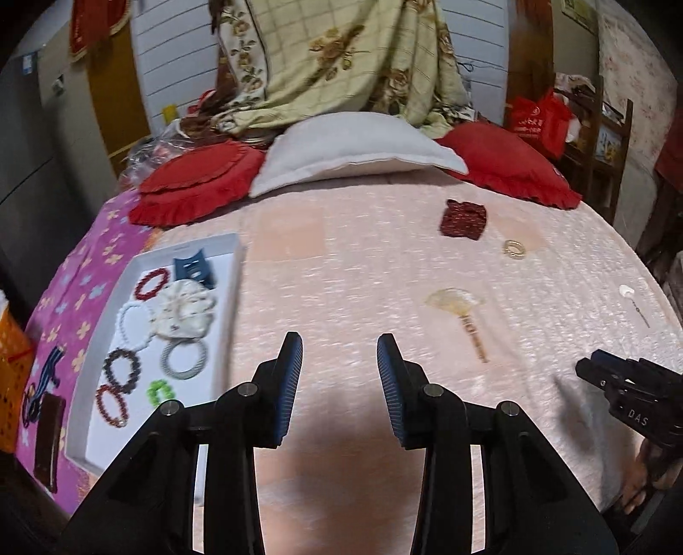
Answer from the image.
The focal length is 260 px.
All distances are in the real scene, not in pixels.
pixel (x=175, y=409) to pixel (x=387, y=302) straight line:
250 mm
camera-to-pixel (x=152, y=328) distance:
242 mm
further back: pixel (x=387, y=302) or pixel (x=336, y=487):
Pixel (x=387, y=302)
